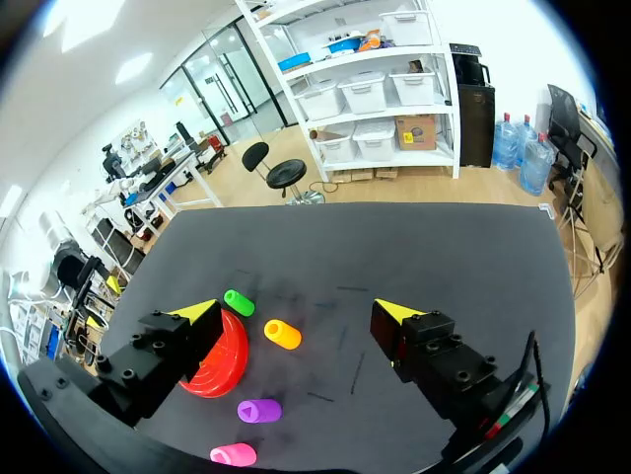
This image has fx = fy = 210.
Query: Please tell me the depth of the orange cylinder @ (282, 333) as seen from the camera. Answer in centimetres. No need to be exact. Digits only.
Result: 23
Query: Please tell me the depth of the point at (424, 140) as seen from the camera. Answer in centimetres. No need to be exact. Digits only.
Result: 124
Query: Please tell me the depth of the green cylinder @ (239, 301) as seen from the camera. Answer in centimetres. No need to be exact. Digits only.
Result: 30
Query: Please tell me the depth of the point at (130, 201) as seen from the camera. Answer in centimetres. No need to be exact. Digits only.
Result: 162
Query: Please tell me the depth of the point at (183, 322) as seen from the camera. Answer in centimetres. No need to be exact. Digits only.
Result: 7
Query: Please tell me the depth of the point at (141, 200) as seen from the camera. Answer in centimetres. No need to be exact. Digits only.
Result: 145
